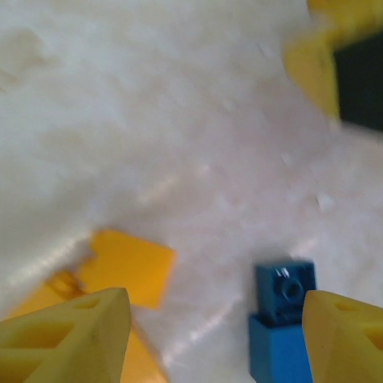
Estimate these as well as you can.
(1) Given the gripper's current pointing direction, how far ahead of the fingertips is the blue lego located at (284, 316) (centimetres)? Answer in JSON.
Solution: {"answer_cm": 7.0}
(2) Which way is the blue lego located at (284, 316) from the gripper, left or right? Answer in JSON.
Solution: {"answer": "right"}
